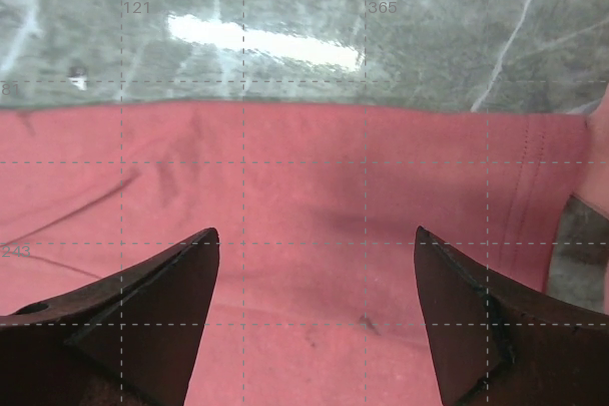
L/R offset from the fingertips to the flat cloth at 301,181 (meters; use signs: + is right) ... -0.009
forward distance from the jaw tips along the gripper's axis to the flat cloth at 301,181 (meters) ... 0.049
